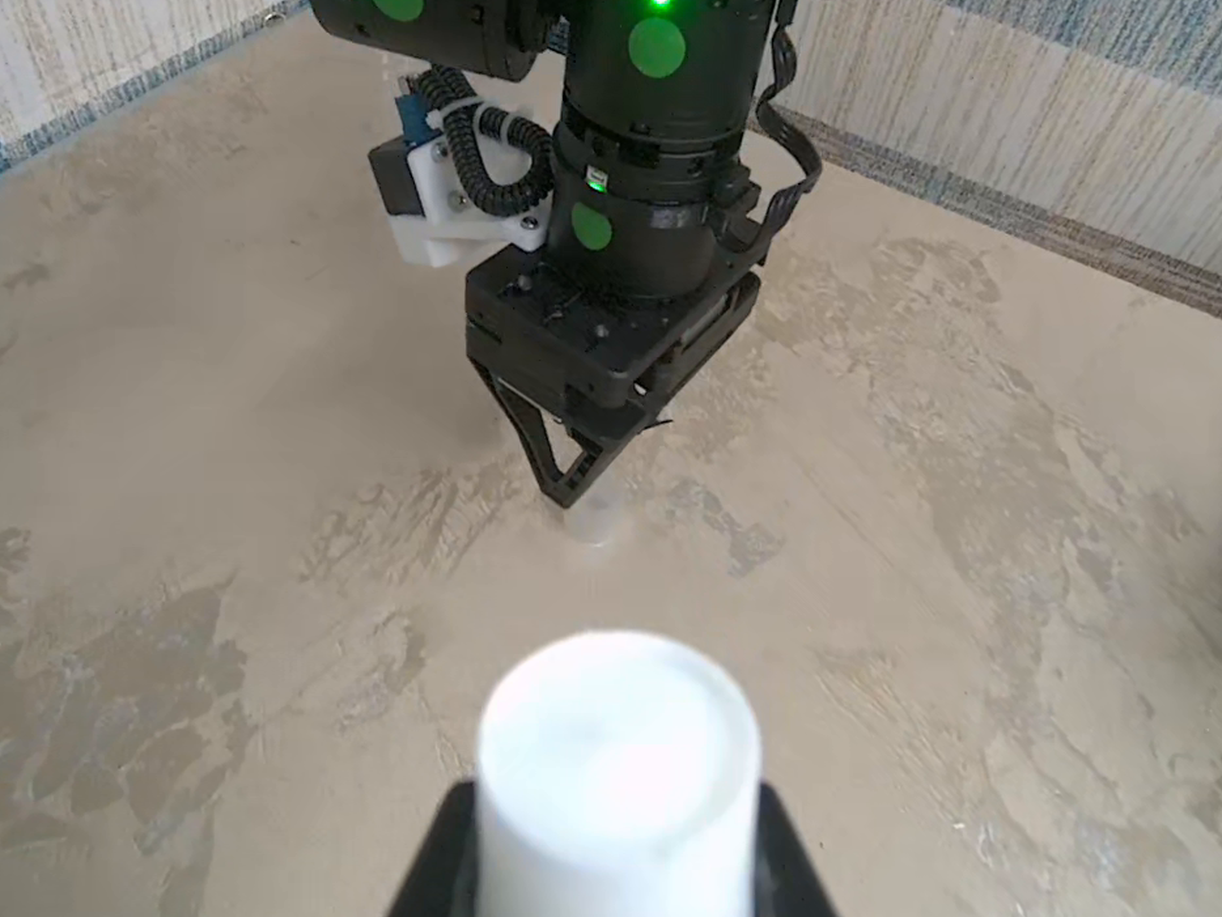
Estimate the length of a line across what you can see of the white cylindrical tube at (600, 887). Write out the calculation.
Actual span ~ 2.2 cm
Edges: (477, 884), (752, 892)
Span in pixels = sqrt((752 - 477)**2 + (892 - 884)**2) = 275 px
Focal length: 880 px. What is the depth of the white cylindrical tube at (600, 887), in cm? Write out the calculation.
Distance from the camera = focal length * actual span / span in pixels = 880 * 2.2 / 275 = 7.0 cm
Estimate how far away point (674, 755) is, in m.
0.070
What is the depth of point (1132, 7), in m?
0.547
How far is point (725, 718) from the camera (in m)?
0.073
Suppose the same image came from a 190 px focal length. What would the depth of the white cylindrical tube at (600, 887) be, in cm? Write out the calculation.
Distance from the camera = focal length * actual span / span in pixels = 190 * 2.2 / 275 = 1.5 cm
